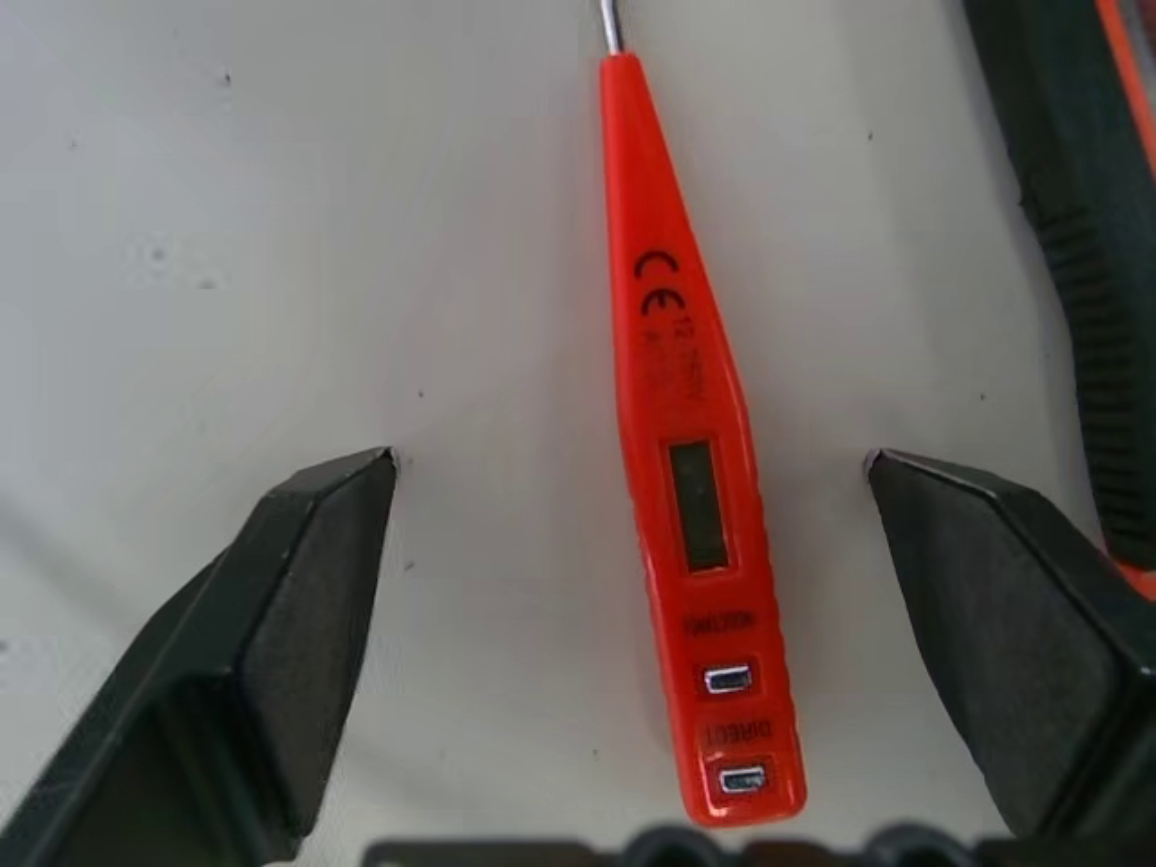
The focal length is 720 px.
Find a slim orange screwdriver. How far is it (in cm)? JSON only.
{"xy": [689, 452], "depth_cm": 9.2}
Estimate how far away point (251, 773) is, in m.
0.06
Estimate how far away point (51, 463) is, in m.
0.10
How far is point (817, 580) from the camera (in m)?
0.10
